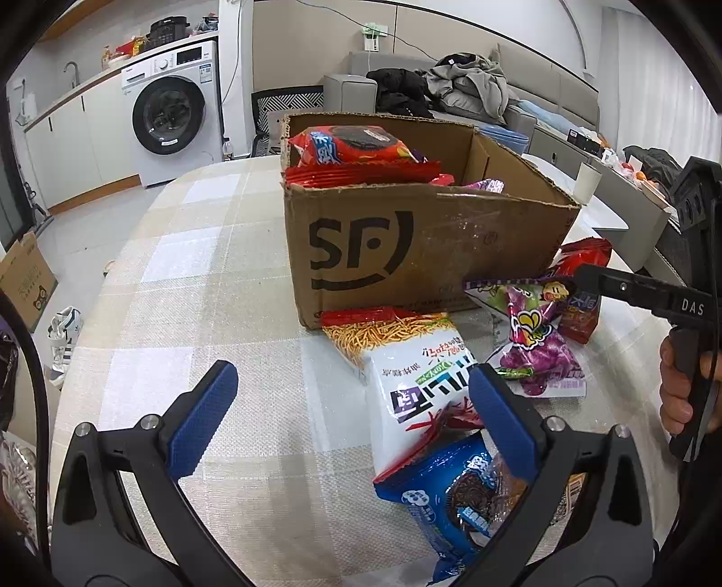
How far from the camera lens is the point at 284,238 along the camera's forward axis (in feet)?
1.02

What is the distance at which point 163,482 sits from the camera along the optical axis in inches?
1.56

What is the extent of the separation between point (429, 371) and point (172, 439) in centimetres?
14.3

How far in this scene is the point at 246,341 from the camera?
0.21 metres

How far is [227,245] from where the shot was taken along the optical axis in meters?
0.30

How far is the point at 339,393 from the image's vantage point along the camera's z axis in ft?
0.62

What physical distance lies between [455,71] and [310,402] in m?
2.89

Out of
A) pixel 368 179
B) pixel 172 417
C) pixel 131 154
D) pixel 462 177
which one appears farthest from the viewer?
pixel 131 154

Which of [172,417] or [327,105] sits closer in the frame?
[172,417]

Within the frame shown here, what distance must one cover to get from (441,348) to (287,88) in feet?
9.54

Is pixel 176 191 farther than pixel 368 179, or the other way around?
pixel 176 191

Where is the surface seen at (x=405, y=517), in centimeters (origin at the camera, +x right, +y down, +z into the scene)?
(3.3, 13.9, 12.1)

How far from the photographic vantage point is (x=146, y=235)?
31.6cm

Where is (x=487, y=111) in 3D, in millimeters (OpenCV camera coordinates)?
(1241, -1587, 1947)

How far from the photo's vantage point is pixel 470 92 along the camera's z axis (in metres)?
1.94

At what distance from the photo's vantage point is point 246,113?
1826 mm

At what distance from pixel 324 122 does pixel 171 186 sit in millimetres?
355
